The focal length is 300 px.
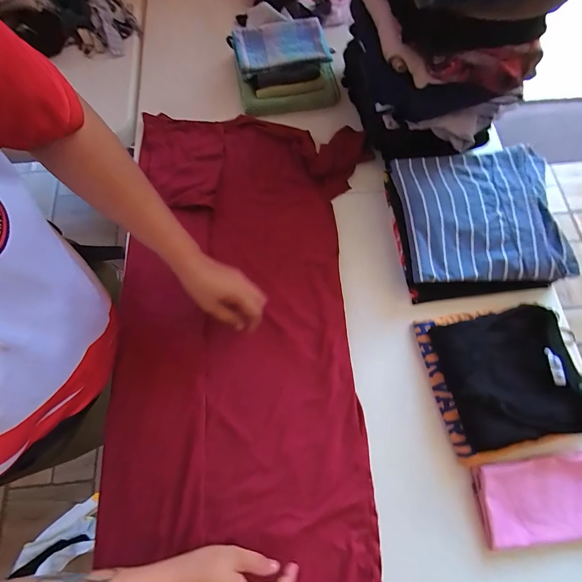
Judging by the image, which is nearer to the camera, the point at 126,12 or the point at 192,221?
the point at 192,221

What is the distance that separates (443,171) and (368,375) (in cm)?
39.5

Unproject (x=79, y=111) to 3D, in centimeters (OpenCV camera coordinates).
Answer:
(-20.5, -17.4, 29.1)

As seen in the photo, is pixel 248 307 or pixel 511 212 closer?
pixel 248 307

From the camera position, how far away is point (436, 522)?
0.446 metres

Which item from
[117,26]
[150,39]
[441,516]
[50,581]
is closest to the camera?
[50,581]

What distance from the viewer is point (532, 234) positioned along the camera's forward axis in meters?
0.500

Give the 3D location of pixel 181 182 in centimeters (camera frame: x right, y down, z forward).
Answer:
(-20.6, -20.3, 56.4)

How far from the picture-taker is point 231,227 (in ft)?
1.849

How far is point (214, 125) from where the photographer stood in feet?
2.037

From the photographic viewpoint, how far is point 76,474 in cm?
104.3

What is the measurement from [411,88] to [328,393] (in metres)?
0.486

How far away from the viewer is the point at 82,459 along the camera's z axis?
1044mm

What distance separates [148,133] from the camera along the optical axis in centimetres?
60.9

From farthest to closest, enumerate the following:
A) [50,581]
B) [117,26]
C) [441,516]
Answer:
[117,26] → [441,516] → [50,581]

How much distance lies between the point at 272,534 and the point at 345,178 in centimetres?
59.5

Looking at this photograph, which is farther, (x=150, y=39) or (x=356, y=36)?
(x=150, y=39)

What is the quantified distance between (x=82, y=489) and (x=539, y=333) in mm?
1396

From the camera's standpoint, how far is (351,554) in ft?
1.313

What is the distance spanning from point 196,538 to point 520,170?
77.4 cm

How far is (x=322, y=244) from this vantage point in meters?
0.546

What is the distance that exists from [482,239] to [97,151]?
55.0 centimetres

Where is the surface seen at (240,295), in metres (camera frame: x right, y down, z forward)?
(-0.070, 0.006, 0.417)
